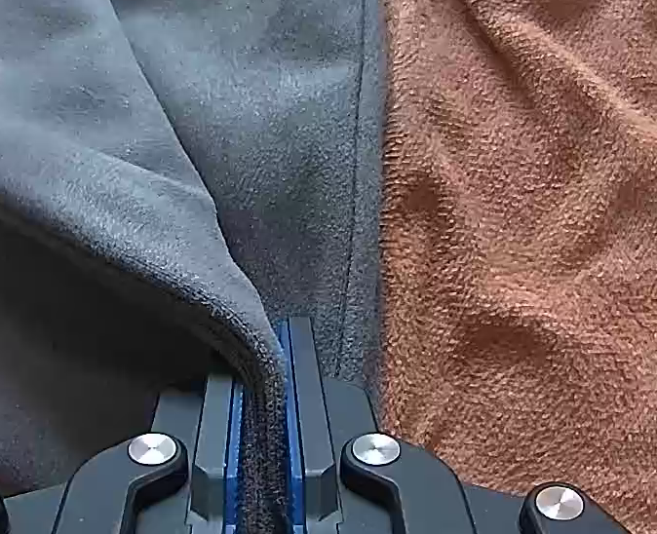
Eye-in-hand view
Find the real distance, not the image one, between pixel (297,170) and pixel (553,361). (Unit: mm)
77 mm
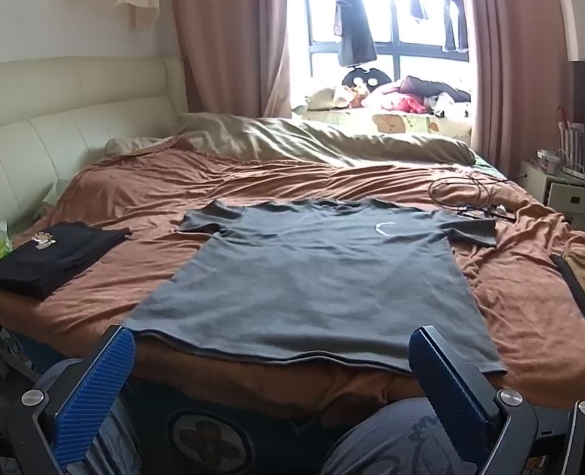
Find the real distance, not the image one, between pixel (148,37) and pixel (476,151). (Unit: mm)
2063 mm
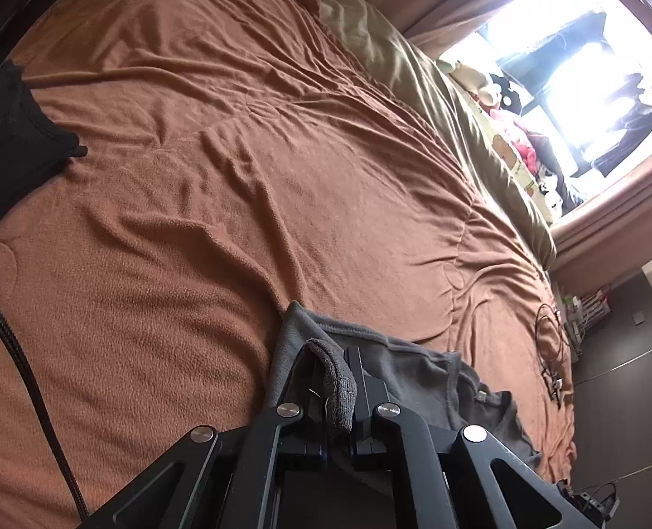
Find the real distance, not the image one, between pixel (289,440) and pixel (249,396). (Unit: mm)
109 mm
